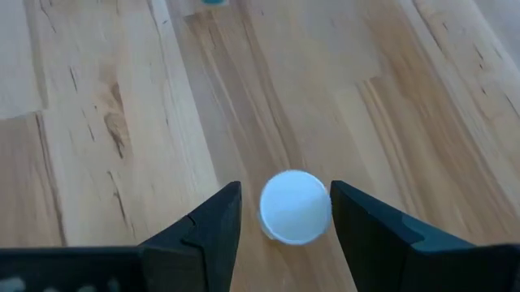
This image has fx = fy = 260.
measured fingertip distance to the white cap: 1.6 centimeters
